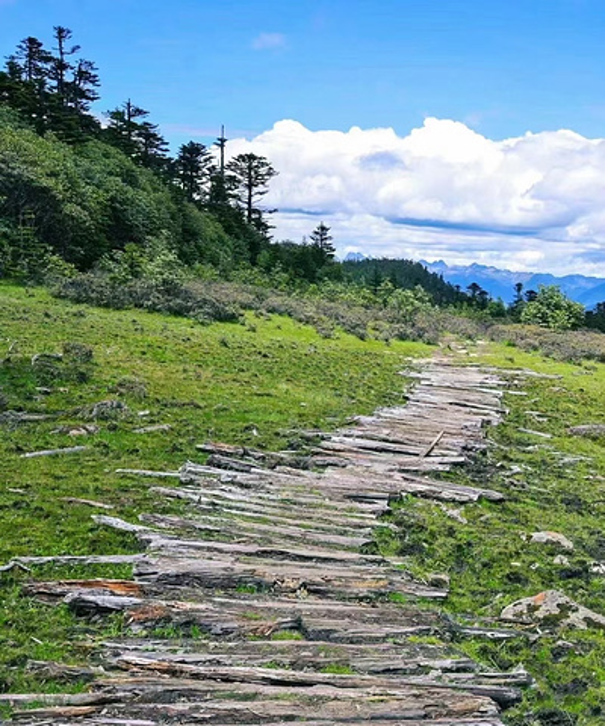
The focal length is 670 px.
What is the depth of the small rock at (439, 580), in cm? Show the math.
Endpoints: (427, 580), (449, 580)
Actual size: about 35.5 cm
Size in pixels = 449 - 427 = 22 px
Depth = focal length * actual size / size in pixels = 670 * 35.5 / 22 = 1081.1 cm
